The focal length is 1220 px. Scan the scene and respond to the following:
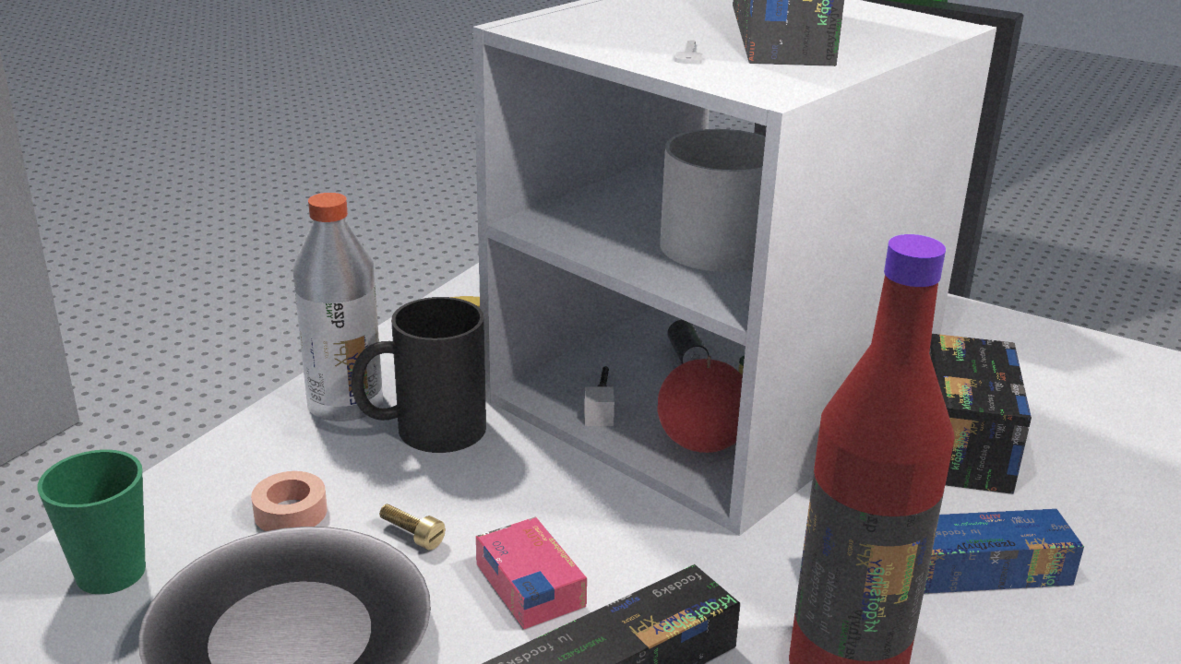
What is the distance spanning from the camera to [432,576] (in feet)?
2.827

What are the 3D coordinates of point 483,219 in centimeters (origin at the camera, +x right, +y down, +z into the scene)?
(-8.6, -9.1, 98.3)

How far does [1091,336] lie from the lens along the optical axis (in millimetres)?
1197

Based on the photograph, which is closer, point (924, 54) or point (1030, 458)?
point (924, 54)

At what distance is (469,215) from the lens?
11.079 ft

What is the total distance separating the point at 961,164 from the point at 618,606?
46.7 cm

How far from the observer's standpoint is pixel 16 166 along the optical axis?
7.052ft

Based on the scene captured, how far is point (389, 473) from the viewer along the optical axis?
970 millimetres

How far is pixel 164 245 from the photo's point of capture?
10.370 feet

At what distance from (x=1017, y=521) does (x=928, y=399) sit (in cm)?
25.3

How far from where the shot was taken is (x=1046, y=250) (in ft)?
10.681

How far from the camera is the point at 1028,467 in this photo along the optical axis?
997mm

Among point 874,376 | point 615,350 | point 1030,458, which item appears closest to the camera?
point 874,376

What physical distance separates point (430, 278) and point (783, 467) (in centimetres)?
218.6

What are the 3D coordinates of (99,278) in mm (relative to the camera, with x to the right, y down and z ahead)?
(-1206, -130, 2985)

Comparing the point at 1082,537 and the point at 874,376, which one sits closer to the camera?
the point at 874,376

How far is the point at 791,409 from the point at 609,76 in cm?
27.8
